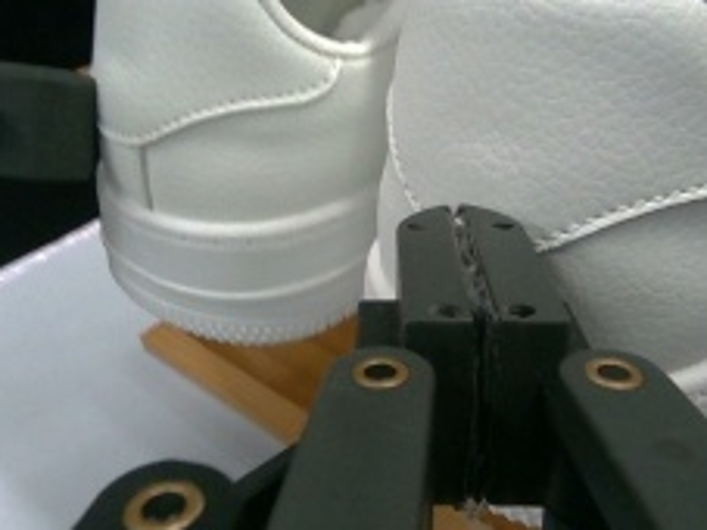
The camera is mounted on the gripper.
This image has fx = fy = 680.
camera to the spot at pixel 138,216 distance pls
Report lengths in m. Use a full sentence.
The distance between the camera and the spot at pixel 138,216 comes out to 0.200 m.
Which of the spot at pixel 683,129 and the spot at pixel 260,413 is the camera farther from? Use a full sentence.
Between the spot at pixel 683,129 and the spot at pixel 260,413, the object deeper in the scene is the spot at pixel 260,413.
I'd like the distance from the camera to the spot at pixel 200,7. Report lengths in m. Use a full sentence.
The spot at pixel 200,7 lies at roughly 0.169 m from the camera.
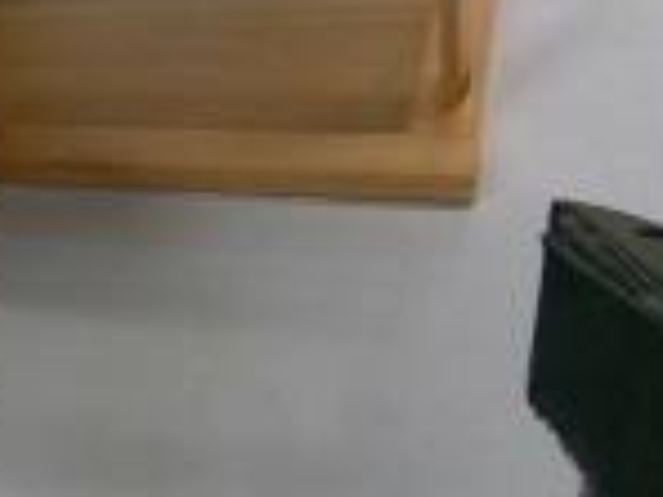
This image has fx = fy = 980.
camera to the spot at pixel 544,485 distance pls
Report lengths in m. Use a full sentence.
The distance between the camera and the spot at pixel 544,485 comes out to 0.222 m.
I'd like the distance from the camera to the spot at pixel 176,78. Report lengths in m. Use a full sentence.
The spot at pixel 176,78 lies at roughly 0.352 m from the camera.
